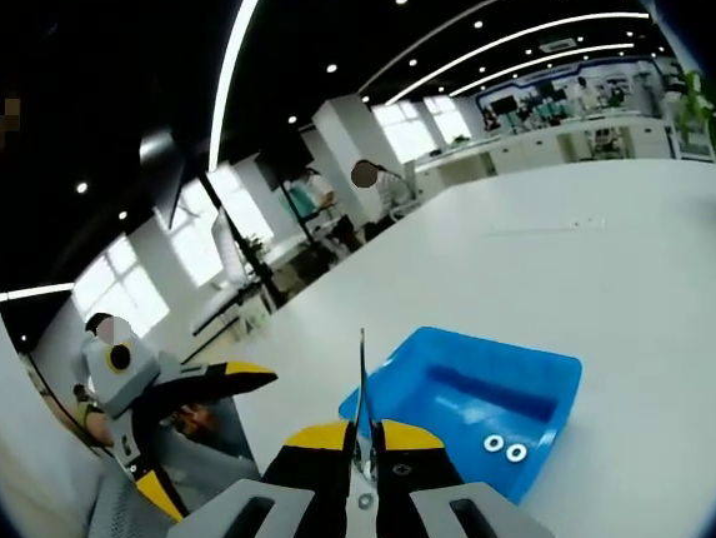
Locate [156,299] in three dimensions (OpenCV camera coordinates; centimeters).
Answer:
(-306.5, 38.2, 314.1)

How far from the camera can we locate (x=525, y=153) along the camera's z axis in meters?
1.955

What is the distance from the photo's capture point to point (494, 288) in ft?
1.104

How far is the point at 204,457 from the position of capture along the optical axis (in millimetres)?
201

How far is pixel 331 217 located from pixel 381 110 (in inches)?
149.74

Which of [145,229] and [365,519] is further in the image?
[145,229]

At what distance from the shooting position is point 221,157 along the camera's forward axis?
12.193 feet

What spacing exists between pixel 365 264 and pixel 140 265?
405.0 centimetres

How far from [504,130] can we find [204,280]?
20.075ft

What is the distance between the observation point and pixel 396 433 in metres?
0.082

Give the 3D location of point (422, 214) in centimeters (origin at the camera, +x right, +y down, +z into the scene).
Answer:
(23.6, -20.2, 93.4)

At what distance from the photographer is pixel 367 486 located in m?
0.169

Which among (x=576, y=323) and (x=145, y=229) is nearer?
(x=576, y=323)

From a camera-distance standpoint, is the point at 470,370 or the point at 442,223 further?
the point at 442,223

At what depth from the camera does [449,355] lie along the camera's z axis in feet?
0.773

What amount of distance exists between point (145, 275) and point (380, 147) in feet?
13.839

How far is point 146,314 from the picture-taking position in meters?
3.040

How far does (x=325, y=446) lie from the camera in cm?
7.2

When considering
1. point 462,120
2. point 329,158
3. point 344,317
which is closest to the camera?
point 344,317

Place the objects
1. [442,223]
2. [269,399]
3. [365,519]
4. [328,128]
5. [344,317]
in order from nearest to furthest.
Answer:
[365,519], [269,399], [344,317], [442,223], [328,128]

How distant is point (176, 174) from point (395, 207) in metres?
1.958

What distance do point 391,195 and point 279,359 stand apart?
2.113 meters

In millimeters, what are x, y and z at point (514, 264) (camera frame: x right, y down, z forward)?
(242, -12, 359)
